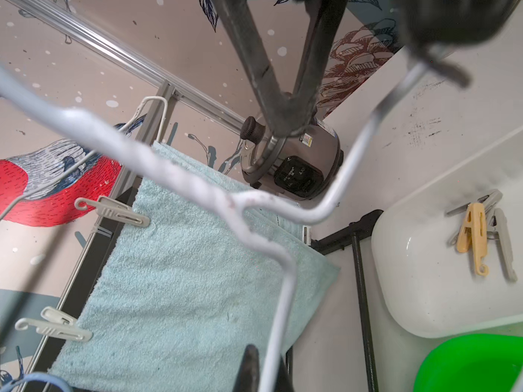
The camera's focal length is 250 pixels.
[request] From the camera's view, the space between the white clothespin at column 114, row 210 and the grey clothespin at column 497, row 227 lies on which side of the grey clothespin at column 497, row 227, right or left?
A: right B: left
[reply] B
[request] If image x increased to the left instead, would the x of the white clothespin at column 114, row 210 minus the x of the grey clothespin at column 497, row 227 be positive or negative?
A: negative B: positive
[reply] B
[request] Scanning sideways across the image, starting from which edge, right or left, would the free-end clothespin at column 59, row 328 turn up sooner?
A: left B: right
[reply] A
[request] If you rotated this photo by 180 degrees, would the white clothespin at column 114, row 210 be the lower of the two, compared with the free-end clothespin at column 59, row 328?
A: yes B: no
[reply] A
